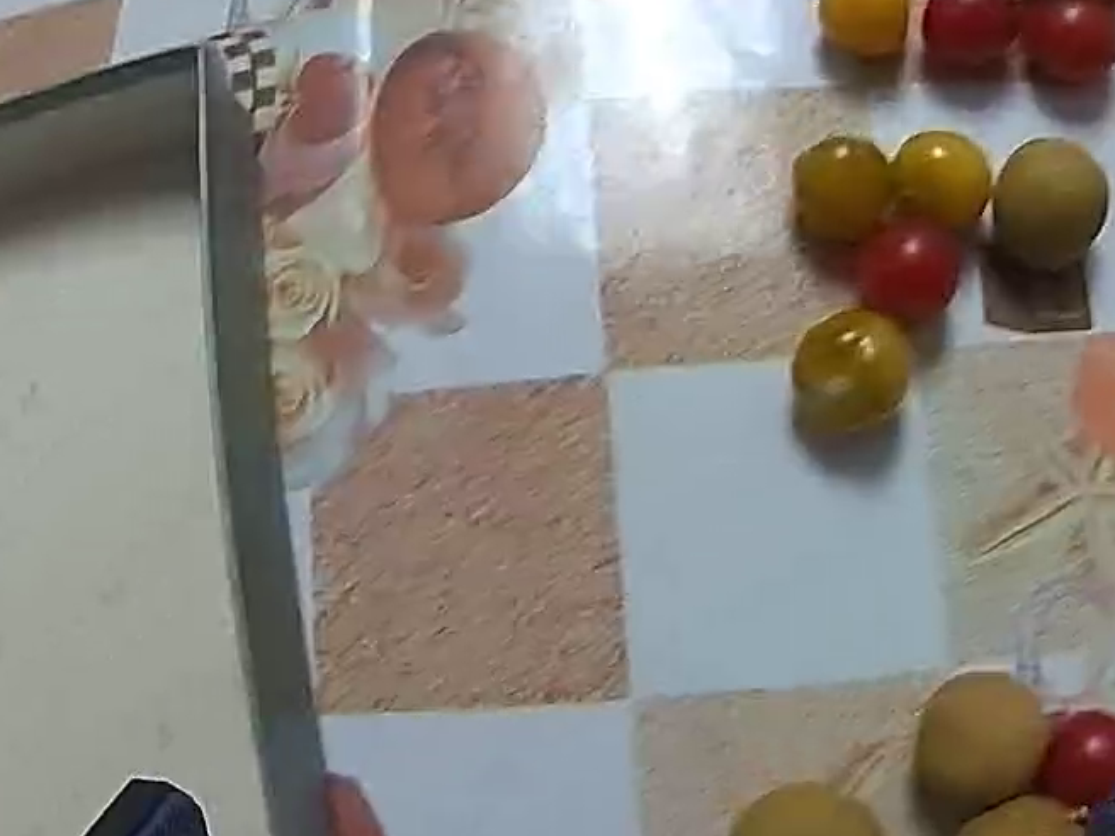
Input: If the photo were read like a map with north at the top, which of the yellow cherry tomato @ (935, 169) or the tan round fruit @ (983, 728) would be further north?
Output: the yellow cherry tomato
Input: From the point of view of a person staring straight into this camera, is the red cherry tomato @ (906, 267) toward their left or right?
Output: left
